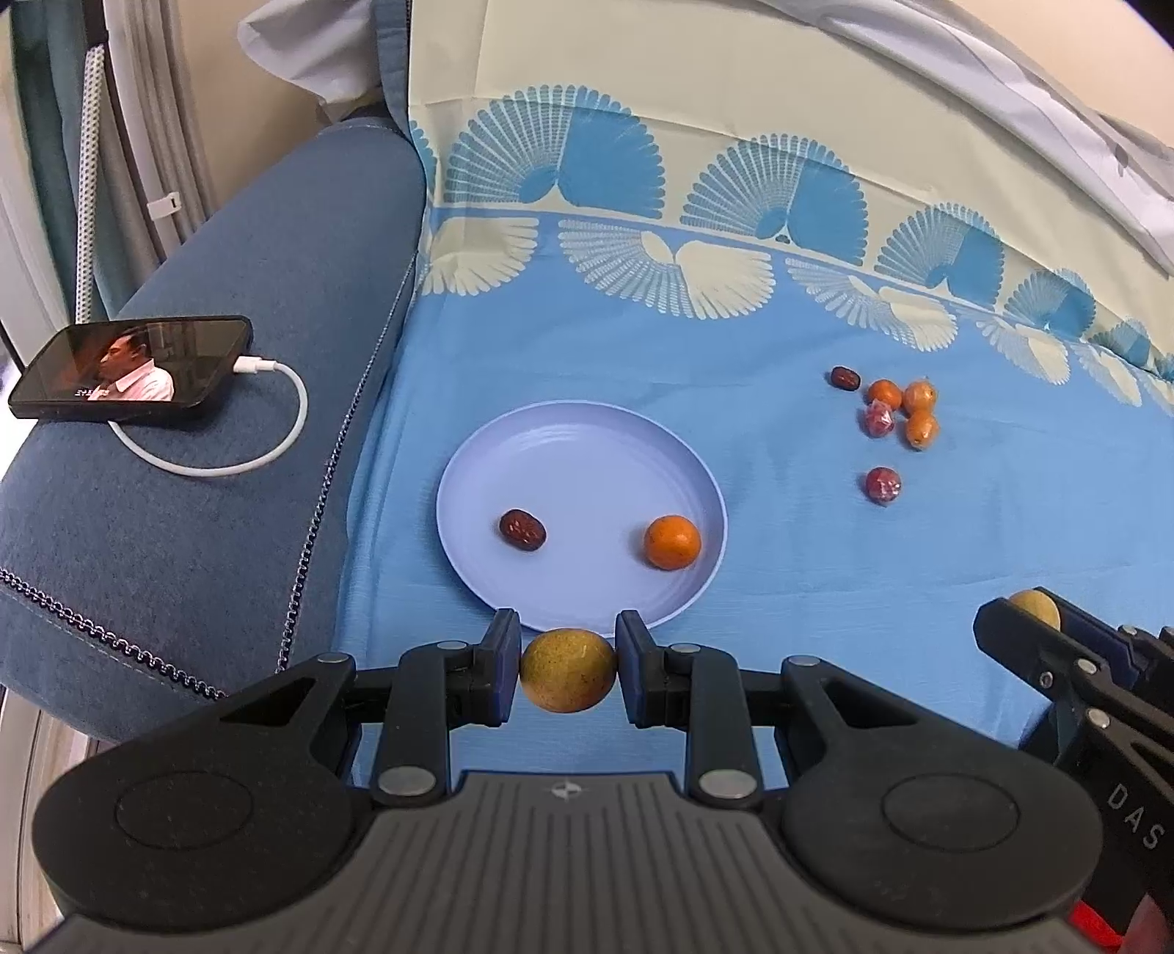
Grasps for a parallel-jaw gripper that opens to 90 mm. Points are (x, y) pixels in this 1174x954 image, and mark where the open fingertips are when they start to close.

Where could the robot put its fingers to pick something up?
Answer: [[506, 556], [537, 514]]

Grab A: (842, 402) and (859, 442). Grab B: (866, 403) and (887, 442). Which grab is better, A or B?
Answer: B

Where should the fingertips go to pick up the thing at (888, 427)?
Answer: [[856, 409], [898, 438]]

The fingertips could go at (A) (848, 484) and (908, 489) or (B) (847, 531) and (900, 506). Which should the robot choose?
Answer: A

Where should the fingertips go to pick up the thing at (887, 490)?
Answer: [[857, 470], [901, 508]]

